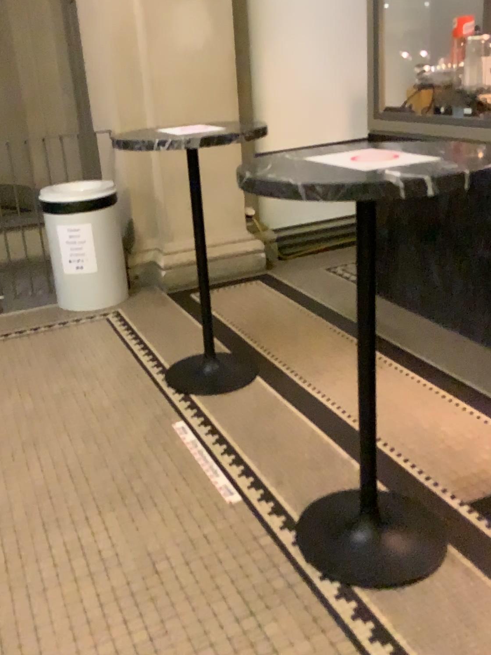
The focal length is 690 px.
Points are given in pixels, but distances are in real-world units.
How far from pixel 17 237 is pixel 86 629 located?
121 inches

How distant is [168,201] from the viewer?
436 cm

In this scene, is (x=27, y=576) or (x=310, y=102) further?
(x=310, y=102)

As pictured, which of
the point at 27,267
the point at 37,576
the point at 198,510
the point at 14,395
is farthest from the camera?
the point at 27,267

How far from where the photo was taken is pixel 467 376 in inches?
119

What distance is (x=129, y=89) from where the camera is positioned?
13.8 ft

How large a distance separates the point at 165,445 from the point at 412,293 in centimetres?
175

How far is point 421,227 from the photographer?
3.57m

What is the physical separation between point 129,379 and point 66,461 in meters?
0.69

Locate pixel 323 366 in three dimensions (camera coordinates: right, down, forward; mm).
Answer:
(358, 176, 3214)

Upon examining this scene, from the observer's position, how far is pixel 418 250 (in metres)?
3.64

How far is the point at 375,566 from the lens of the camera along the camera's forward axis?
1.96m

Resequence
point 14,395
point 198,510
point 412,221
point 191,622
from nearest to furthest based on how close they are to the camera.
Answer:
point 191,622 → point 198,510 → point 14,395 → point 412,221

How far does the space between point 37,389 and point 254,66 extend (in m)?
2.63

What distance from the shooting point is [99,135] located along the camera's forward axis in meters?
4.74

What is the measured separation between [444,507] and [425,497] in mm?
72

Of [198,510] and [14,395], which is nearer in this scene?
[198,510]

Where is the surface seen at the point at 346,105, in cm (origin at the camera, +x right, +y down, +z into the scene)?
(73, -160, 493)

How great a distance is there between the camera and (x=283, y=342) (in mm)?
3476

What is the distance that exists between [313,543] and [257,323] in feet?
5.92

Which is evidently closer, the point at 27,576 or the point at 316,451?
the point at 27,576

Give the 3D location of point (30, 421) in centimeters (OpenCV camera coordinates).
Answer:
(-89, 39, 288)

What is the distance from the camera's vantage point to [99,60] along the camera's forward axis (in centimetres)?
449
